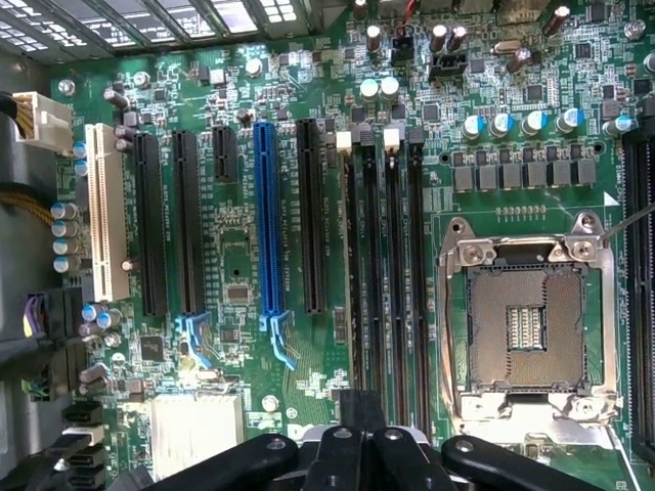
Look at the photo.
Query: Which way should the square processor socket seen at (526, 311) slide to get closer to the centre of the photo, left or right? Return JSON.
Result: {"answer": "left"}
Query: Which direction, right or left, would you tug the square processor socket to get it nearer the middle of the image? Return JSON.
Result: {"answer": "left"}
